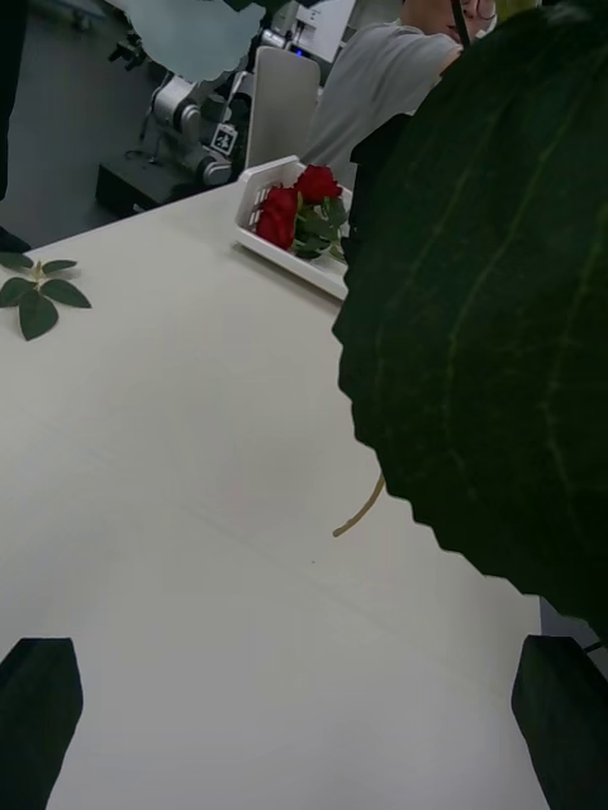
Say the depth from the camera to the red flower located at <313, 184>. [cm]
About 89.1 centimetres

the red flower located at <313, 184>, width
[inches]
About 2.5 inches

